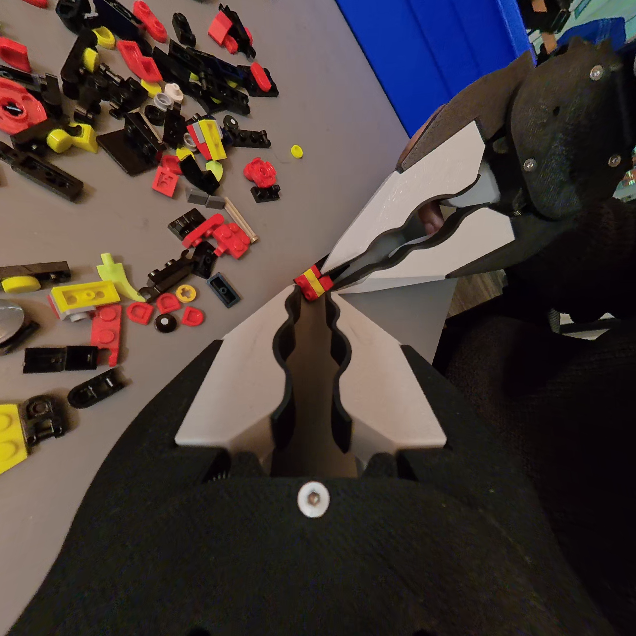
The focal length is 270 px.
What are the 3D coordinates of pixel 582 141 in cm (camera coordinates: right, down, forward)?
(12.7, -8.5, 12.8)

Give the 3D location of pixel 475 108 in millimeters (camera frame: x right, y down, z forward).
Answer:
(74, -98, 125)

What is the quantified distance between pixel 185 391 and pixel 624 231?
1.251 ft

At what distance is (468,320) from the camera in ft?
1.01

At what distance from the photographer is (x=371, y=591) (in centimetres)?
4.0

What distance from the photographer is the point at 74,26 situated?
107 mm

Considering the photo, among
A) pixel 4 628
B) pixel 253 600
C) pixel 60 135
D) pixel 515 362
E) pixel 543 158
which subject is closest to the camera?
pixel 253 600

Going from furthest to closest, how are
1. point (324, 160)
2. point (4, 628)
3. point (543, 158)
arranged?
1. point (324, 160)
2. point (543, 158)
3. point (4, 628)

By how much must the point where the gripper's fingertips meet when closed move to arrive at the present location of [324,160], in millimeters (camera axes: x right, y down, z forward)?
(4, -102, 44)

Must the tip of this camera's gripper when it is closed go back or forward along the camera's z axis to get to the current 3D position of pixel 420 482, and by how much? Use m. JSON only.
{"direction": "back", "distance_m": 0.096}

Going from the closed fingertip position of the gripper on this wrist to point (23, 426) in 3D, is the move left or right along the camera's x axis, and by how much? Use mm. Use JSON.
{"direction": "left", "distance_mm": 86}

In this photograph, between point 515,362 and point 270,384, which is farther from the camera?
point 515,362

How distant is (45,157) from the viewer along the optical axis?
96 millimetres

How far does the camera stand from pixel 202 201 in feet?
0.42

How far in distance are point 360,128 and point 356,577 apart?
0.29 meters

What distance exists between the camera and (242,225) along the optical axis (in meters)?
0.14

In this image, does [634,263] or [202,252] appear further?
[634,263]

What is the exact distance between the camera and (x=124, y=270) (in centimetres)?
10.2

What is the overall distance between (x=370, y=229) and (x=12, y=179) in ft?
0.46

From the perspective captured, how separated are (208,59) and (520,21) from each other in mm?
420

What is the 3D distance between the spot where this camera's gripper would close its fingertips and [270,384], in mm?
82

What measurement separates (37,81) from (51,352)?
0.10m

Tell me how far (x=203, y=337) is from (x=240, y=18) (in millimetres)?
206

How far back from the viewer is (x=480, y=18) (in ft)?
0.69

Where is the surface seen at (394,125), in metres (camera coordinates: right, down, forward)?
(0.081, -0.203, 0.281)

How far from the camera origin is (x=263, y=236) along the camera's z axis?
0.15 m
